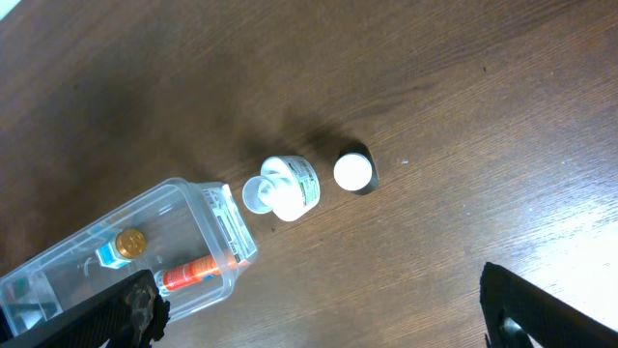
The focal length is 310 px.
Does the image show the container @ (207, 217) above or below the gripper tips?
Above.
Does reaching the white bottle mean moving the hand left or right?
Left.
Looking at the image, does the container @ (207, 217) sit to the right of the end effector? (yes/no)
No.
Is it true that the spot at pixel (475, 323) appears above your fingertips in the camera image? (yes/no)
No.
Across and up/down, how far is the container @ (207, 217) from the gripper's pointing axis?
Left by 10.1 centimetres and down by 10.1 centimetres.
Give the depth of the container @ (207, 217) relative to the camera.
31.5 centimetres.
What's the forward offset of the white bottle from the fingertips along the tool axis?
16.9 centimetres.
